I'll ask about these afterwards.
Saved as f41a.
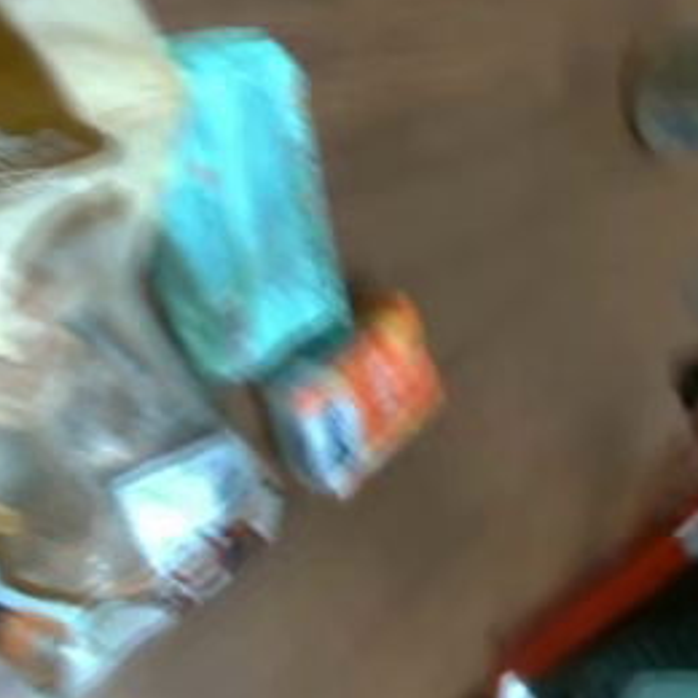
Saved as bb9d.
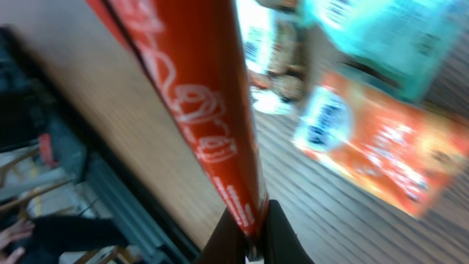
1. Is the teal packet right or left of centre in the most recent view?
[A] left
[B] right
B
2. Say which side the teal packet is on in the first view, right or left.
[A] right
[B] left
B
